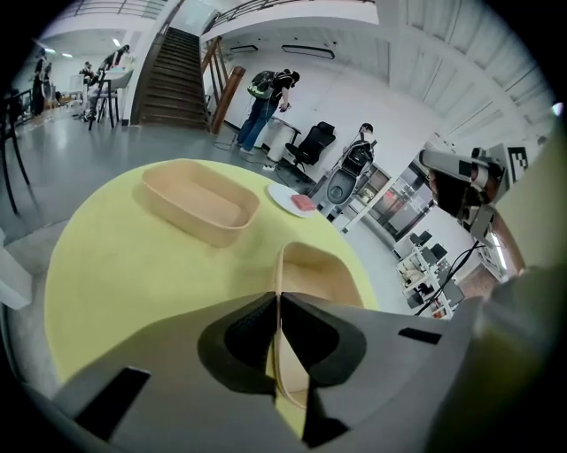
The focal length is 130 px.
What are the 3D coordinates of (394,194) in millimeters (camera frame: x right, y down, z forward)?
(3271, -954, 3114)

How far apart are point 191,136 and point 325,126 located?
2202 millimetres

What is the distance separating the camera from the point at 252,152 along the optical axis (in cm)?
222.2

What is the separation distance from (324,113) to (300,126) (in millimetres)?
540

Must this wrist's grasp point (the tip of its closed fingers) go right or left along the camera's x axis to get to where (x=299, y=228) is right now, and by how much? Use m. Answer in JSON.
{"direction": "right", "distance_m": 0.036}

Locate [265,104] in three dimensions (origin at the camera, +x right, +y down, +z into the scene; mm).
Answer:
(-240, -1891, 1626)

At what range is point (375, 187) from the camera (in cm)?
174.9

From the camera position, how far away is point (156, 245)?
0.420ft

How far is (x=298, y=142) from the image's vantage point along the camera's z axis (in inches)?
97.76

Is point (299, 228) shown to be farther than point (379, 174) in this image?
No

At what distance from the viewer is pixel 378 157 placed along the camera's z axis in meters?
1.823

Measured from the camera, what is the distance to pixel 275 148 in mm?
2312

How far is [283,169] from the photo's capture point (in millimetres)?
2308

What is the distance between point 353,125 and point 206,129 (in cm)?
267.1

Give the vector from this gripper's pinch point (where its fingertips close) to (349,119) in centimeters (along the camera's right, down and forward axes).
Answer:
(121.9, -199.9, 174.3)

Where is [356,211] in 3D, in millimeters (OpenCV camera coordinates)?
(1185, -255, 1927)

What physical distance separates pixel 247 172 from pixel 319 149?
218.2cm

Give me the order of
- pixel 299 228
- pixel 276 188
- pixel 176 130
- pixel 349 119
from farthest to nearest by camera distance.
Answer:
pixel 349 119 → pixel 176 130 → pixel 276 188 → pixel 299 228

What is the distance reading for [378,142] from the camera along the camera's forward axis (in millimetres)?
1747

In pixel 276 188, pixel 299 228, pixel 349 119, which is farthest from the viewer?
pixel 349 119

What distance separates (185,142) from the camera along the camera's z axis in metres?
1.266

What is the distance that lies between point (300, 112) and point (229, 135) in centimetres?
154.8

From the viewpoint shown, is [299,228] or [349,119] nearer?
[299,228]

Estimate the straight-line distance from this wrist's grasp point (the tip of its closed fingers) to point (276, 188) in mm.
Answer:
328

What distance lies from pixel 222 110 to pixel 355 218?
2.931 m
